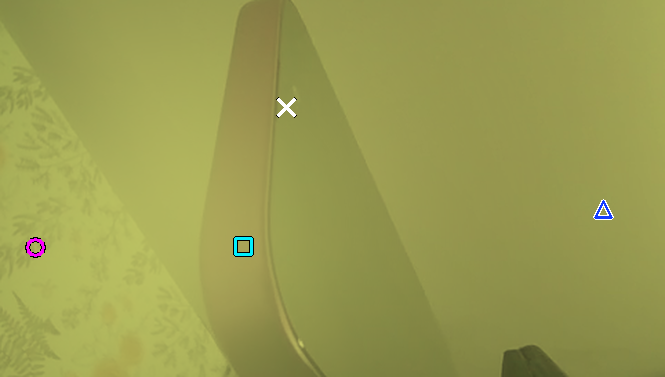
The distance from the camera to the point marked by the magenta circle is 0.496 m.
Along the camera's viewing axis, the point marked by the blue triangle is 0.636 m out.
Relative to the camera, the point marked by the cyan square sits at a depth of 0.065 m.
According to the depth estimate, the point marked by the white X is 0.087 m from the camera.
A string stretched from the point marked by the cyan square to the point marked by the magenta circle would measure 0.486 m.
